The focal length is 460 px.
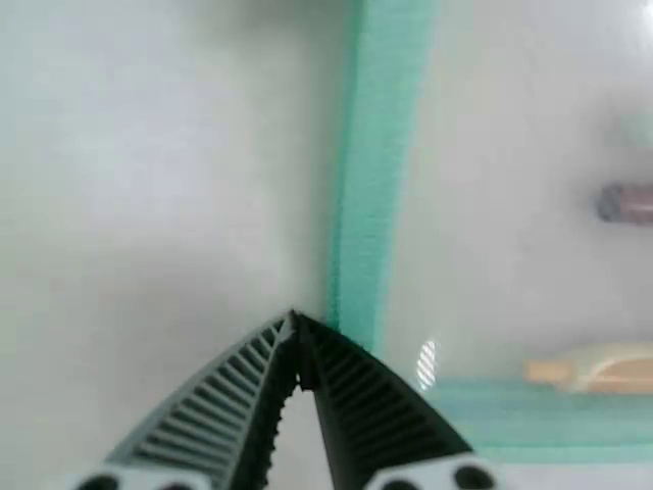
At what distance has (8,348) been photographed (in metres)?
0.135

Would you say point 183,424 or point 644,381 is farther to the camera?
point 644,381

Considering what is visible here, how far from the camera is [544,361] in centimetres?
16.0

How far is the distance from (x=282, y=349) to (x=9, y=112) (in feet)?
0.282

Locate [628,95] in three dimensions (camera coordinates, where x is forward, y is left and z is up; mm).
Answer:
(123, -80, 40)

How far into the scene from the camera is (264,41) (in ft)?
0.349

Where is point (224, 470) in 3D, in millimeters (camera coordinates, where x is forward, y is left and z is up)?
(81, 18, -40)

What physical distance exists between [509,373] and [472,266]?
4.4cm

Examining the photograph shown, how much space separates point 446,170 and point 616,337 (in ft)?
0.294

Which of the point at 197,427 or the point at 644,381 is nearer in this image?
the point at 197,427

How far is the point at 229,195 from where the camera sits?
121 millimetres

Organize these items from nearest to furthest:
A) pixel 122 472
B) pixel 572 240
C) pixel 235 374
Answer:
pixel 122 472 → pixel 235 374 → pixel 572 240

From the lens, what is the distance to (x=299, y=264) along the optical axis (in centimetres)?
13.2

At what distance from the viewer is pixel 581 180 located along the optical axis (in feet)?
0.434

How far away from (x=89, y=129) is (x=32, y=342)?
0.068 m

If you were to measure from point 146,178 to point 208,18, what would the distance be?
0.136ft

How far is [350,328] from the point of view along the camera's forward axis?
0.136m

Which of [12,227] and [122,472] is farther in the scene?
[12,227]

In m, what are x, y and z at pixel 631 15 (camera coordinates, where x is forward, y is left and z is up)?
(0.116, -0.077, 0.058)

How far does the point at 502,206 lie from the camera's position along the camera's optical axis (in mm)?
135

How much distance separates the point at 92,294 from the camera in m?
0.130

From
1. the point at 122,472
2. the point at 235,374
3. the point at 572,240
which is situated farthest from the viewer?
the point at 572,240

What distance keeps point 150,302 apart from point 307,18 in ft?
0.285
